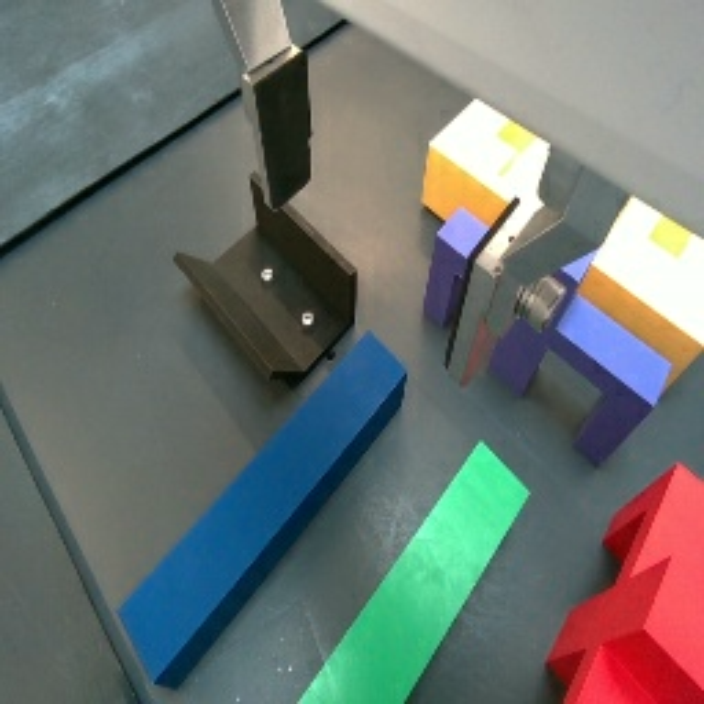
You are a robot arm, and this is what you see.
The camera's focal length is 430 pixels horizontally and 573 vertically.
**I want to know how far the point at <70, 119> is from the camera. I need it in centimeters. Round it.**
41 centimeters

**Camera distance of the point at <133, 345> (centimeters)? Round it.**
35 centimeters

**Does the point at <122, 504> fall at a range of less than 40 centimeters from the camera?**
yep

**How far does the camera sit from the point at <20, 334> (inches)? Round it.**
14 inches

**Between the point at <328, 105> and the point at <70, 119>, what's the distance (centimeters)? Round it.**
26 centimeters

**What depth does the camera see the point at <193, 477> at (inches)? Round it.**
12 inches

